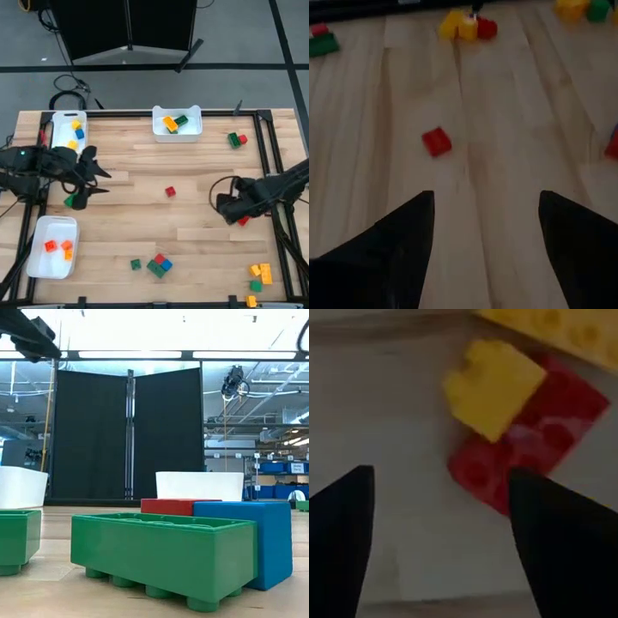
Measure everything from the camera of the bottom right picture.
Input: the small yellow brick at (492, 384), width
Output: About 2.9 centimeters.
